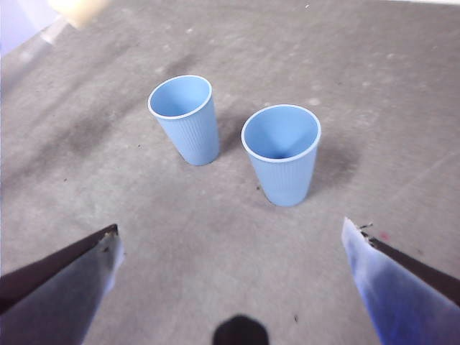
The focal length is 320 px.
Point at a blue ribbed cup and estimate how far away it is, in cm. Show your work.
Location: (181, 103)
Opposite edges: (167, 80), (218, 152)
Size in the image = sqrt((218 - 167)**2 + (152 - 80)**2) = 88 px
Real size ~ 12.0 cm
Distance from the camera = focal length * real size / size in the image = 320 * 12.0 / 88 = 43.6 cm
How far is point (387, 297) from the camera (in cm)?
10.2
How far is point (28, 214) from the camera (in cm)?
47.3
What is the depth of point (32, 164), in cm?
53.7
